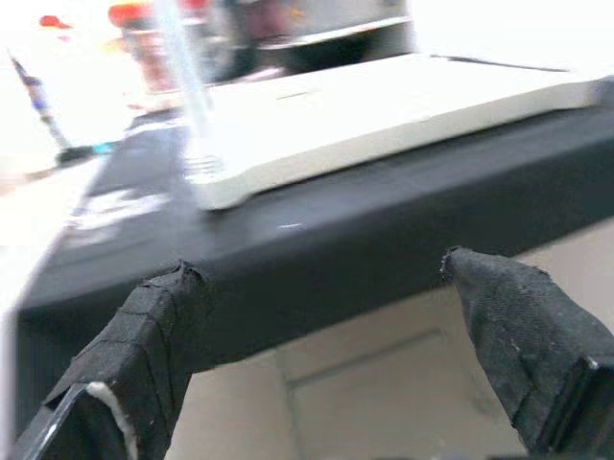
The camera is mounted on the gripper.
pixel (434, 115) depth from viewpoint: 48 cm
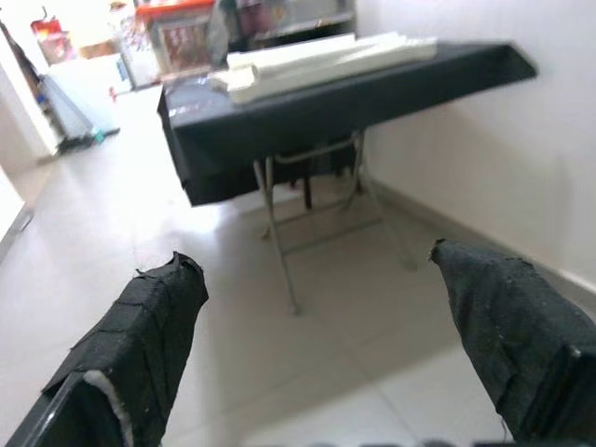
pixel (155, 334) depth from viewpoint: 7 cm
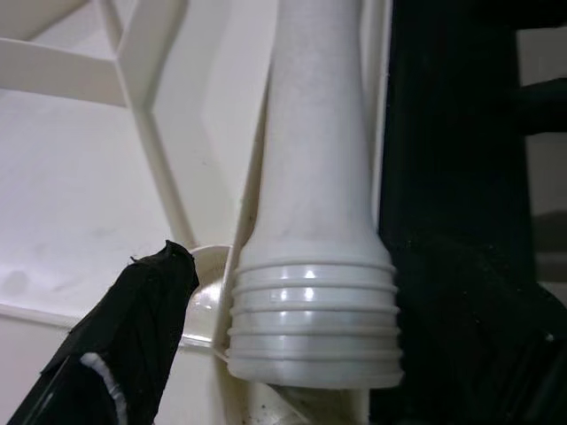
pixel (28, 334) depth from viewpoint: 13 cm
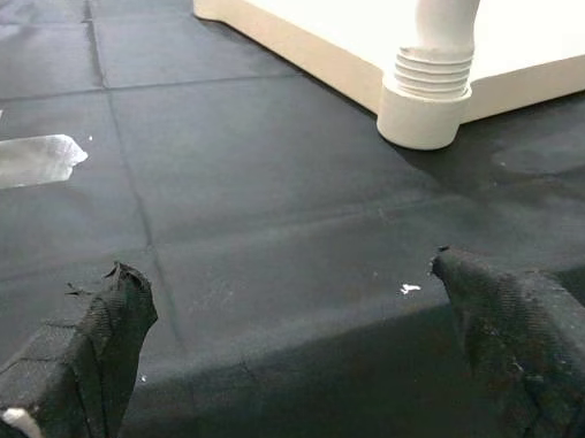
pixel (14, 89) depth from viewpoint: 37 cm
